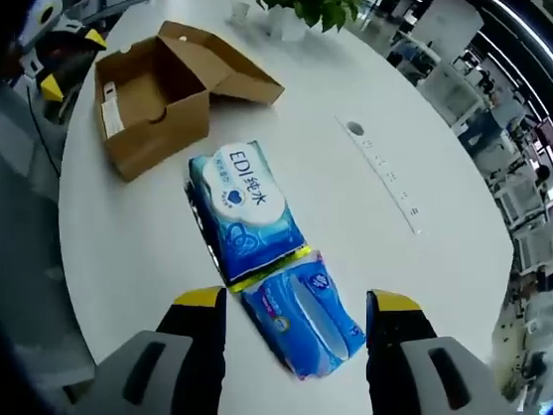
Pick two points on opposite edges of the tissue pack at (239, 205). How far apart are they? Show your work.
True size ≈ 14.0 cm
Opposite edges: (214, 152), (267, 264)
Size in pixels = √((267 − 214)² + (264 − 152)²) = 124 px
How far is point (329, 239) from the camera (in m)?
0.293
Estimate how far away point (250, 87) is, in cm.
28.7
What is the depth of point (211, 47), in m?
0.403
